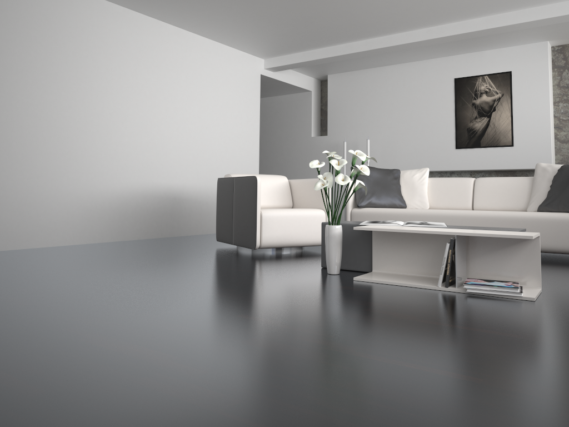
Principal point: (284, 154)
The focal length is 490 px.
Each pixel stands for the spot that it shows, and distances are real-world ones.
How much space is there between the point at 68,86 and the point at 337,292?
3.50 metres

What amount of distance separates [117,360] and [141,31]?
4577 mm

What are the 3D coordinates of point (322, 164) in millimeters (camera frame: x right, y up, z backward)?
(234, -59, -3047)

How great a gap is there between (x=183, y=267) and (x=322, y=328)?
1712mm

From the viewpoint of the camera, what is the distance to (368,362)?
1483 mm

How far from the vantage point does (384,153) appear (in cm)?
745

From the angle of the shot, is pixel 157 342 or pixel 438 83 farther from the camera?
pixel 438 83

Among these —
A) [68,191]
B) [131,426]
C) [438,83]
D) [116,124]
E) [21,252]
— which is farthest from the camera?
[438,83]

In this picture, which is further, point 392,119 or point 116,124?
point 392,119

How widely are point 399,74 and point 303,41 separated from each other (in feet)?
5.98

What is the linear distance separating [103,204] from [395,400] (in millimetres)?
4326

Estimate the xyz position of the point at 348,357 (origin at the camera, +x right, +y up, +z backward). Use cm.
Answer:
(20, -63, -153)

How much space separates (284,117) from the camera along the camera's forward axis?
28.2 ft

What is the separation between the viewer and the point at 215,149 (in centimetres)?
634

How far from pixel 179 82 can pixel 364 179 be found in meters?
2.51

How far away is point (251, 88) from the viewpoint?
699 cm

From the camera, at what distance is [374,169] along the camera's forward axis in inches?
204

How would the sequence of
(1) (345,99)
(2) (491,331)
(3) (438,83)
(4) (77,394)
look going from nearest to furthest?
(4) (77,394) < (2) (491,331) < (3) (438,83) < (1) (345,99)

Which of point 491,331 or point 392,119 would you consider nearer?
point 491,331

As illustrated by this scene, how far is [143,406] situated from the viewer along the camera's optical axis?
1157mm

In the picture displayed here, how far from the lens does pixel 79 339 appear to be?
5.49ft

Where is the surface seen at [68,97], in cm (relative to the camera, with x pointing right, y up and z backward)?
(-208, 56, -472)

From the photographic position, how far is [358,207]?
194 inches
